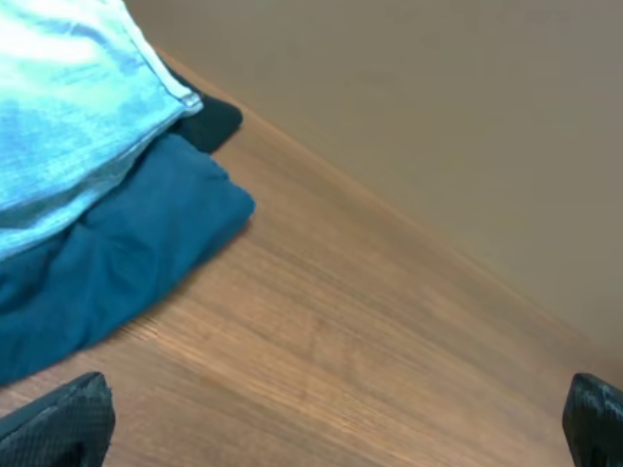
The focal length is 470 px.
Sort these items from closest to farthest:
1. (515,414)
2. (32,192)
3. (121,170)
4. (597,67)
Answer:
1. (32,192)
2. (121,170)
3. (515,414)
4. (597,67)

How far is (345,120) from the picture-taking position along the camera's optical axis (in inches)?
22.74

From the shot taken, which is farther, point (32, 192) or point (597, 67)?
point (597, 67)

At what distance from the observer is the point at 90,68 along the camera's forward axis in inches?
14.67

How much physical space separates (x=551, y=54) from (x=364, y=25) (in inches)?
8.26

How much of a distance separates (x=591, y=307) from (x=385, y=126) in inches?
16.92

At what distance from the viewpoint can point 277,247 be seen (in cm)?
41.7

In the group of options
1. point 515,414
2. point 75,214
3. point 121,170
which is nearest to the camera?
point 75,214

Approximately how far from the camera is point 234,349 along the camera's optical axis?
31.0 centimetres

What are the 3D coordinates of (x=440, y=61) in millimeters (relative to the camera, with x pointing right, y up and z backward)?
(147, 196, -521)

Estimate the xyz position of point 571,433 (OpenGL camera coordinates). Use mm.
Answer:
(52, -40, -90)

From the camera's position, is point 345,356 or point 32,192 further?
point 345,356

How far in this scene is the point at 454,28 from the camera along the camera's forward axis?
0.500 meters

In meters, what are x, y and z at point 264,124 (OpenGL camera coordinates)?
(-0.057, 0.134, -0.582)

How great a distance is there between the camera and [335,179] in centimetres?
58.8

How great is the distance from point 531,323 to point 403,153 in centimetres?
29.9

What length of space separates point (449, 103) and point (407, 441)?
0.383 m

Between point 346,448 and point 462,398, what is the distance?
0.522ft

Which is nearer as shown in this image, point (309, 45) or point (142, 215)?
point (142, 215)

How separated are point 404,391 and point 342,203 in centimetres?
24.0

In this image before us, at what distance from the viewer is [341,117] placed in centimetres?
57.6

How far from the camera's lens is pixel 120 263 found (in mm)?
288

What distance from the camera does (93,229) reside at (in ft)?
0.976
